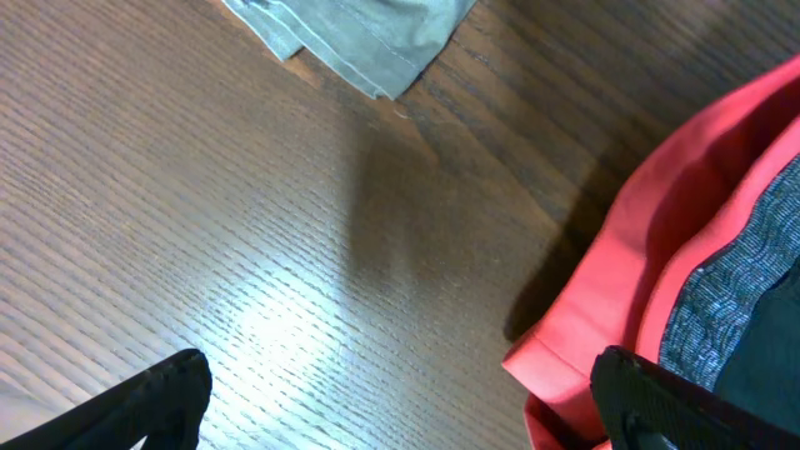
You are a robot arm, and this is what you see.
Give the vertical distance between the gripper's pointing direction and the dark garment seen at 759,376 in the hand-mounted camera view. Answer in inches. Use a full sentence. The gripper's vertical error to the dark garment seen at 759,376, expressed in its own frame, is 2.3 inches down.
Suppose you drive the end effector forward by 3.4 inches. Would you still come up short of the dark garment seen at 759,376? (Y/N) N
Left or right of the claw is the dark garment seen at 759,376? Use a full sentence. To grasp the dark garment seen at 759,376, the jaws have to slide right.
